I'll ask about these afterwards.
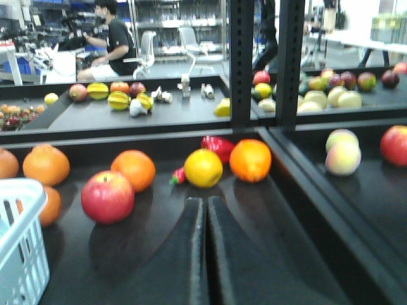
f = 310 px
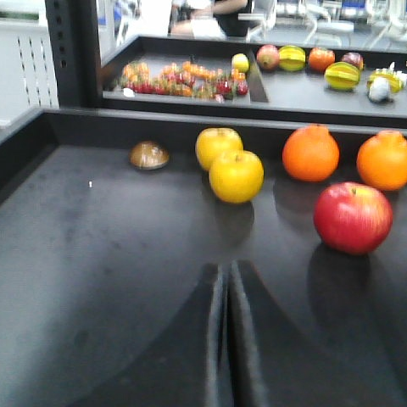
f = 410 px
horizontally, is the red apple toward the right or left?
right
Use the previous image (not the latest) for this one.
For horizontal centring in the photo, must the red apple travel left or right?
right
